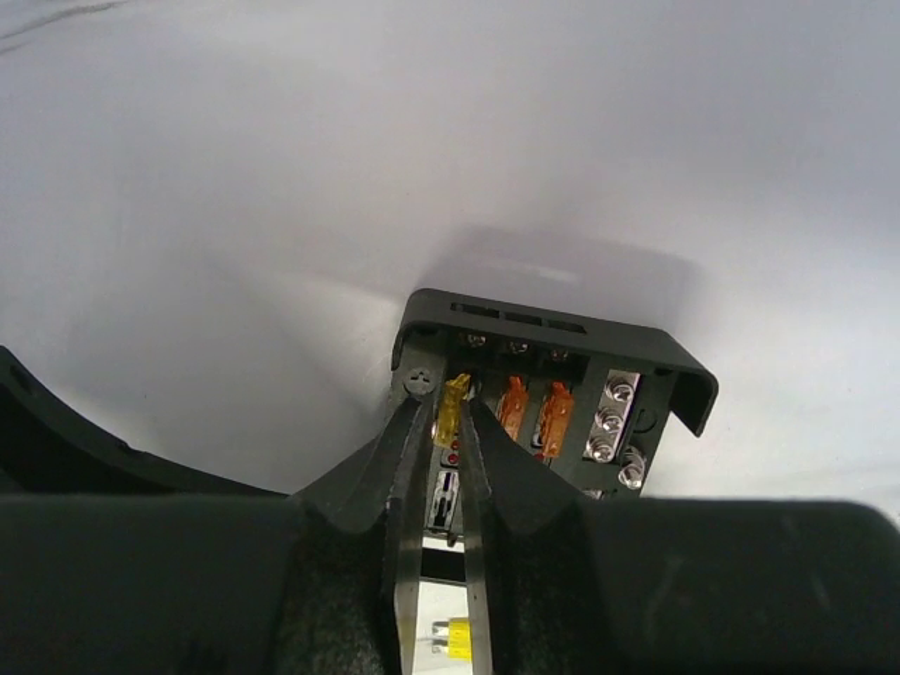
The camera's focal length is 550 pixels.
Projected onto the approach axis, the distance from the fingertips to the yellow fuse near <454, 387> comes to 1cm.
